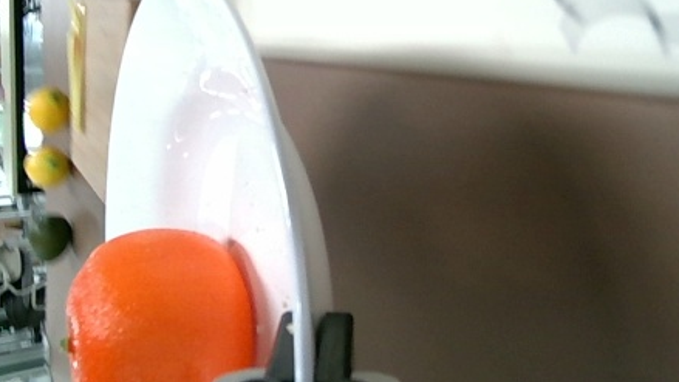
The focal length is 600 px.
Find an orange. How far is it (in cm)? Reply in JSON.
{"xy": [160, 316], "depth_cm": 20.0}
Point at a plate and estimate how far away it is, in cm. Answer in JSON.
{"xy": [194, 113], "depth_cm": 25.8}
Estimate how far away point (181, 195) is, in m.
0.27
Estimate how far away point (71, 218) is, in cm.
99.7
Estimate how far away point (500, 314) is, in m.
0.21
